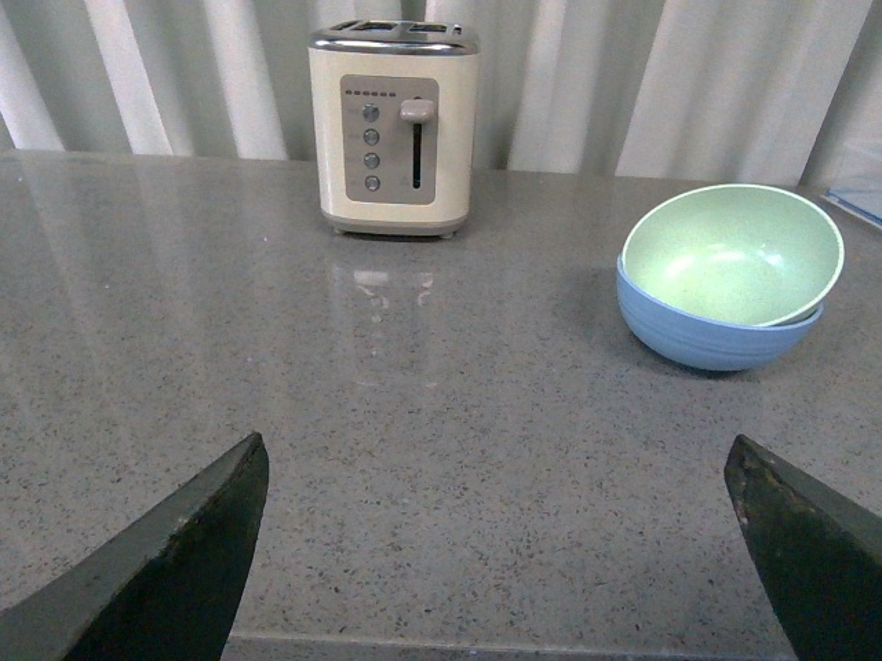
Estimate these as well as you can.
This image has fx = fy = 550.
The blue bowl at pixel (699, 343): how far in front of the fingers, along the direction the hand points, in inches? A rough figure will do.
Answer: Approximately 9 in.
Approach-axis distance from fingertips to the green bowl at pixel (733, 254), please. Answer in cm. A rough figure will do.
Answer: About 32 cm along the axis.
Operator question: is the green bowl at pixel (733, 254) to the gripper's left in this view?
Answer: no
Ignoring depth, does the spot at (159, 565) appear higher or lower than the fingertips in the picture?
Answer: In the picture, the spot at (159, 565) appears lower than the fingertips.
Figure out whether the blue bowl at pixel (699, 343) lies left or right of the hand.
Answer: Right, judging by the image.
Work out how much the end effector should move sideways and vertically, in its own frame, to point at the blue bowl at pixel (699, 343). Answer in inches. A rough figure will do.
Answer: The in-plane displacement from the gripper axis to the blue bowl at pixel (699, 343) amounts to 6 in to the right and 4 in down.
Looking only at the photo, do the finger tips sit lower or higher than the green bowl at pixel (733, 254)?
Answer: The finger tips are lower in the photo.
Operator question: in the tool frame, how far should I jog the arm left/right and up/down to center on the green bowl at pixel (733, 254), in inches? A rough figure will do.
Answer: Move 8 in to the right and 3 in down.
